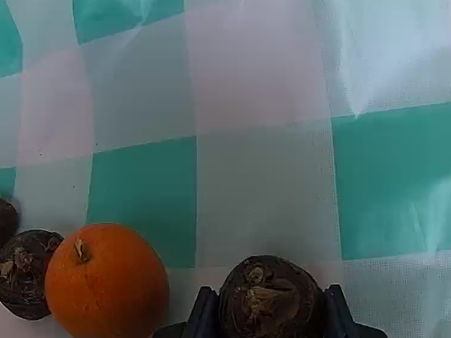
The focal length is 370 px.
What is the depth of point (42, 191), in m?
0.166
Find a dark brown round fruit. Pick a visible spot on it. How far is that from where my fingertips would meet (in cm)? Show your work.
Where the fingertips would meet: at (272, 310), depth ≈ 12.9 cm
Dark brown round fruit: at (271, 303), depth ≈ 10.7 cm
Forward = object depth - fingertip depth = 10.7 - 12.9 = -2.2 cm
Right of the fingertips ≈ 0.0 cm
Down from the fingertips ≈ -0.8 cm
Total distance = √(forward² + right² + down²) = √((-2.2)² + 0.0² + (-0.8)²) = 2.3 cm
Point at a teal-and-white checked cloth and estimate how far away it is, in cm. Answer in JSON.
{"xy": [405, 64], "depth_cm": 12.9}
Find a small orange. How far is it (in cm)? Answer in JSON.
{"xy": [108, 290], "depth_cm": 10.2}
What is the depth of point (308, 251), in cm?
13.6
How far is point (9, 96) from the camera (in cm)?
17.3
